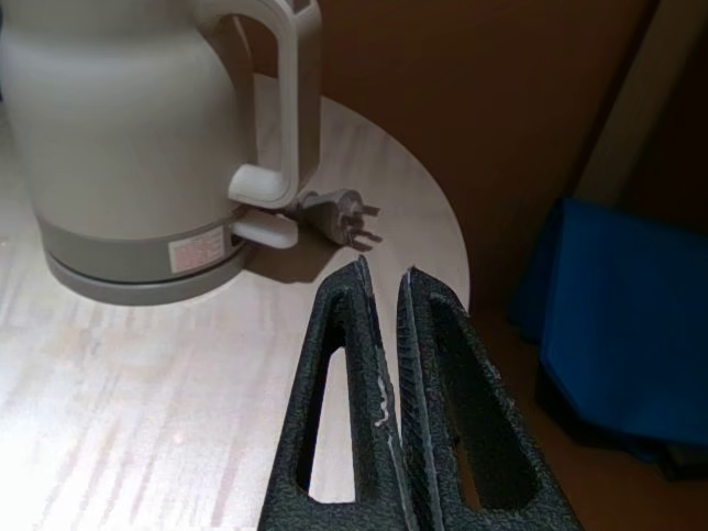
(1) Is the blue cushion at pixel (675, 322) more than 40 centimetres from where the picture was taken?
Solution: Yes.
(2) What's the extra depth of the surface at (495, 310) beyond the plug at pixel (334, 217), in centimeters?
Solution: Around 49.7 centimetres.
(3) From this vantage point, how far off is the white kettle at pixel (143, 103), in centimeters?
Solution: Around 34.6 centimetres.
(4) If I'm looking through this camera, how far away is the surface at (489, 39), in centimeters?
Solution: Around 75.3 centimetres.
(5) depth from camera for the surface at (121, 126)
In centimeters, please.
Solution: Around 35.0 centimetres.
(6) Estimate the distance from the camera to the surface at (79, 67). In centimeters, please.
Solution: Around 33.7 centimetres.
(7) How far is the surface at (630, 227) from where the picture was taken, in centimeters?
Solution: Around 75.0 centimetres.
